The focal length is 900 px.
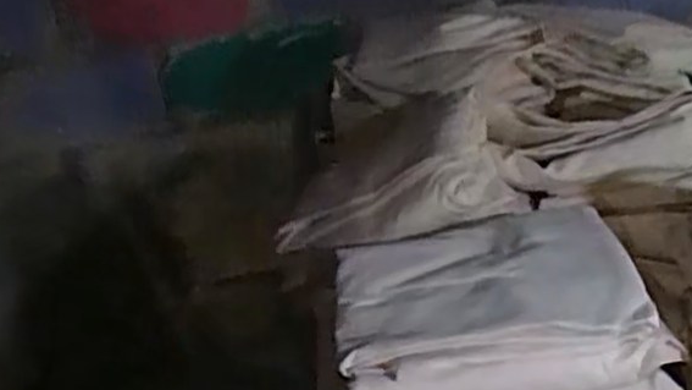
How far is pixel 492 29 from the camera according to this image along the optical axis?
1.10 m

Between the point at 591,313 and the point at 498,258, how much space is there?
0.10 metres

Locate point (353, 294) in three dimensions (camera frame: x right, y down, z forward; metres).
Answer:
(0.006, 0.076, 0.683)

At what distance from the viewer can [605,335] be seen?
0.62m

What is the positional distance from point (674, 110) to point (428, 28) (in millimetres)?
381

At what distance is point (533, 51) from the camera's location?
1073mm

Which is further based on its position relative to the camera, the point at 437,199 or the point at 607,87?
the point at 607,87

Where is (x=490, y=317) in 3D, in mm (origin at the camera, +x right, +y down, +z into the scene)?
(103, 88, 644)

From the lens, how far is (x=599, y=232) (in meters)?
0.72

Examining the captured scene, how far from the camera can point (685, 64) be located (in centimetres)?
117.9

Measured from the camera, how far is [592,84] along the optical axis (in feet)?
3.57

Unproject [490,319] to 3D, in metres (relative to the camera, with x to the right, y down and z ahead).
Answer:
(0.103, 0.089, 0.642)

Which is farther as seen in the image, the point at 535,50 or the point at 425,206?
the point at 535,50

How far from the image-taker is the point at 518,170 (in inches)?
34.51

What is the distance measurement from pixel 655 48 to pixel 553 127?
29.7 cm

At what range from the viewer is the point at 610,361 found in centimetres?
61.8

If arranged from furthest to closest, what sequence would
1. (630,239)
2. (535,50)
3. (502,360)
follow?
1. (535,50)
2. (630,239)
3. (502,360)

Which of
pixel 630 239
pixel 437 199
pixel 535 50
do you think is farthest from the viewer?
pixel 535 50

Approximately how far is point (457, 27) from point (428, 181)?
35.9 cm

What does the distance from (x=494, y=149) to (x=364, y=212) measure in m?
0.16

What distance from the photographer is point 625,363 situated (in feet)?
2.04

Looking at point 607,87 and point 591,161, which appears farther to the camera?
point 607,87

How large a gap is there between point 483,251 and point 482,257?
2.5 cm
